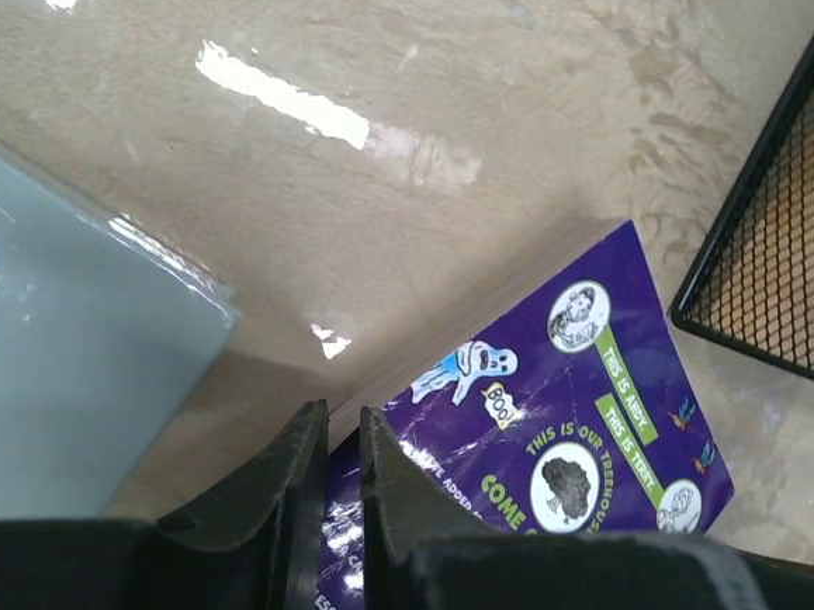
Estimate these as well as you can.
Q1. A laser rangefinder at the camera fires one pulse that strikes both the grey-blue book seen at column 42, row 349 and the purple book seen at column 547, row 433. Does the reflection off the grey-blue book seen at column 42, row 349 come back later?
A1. No.

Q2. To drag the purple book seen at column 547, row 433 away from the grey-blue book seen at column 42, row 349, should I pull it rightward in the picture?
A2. Yes.

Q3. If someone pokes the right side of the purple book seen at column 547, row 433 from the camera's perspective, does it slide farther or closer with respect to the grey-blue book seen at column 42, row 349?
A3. Closer.

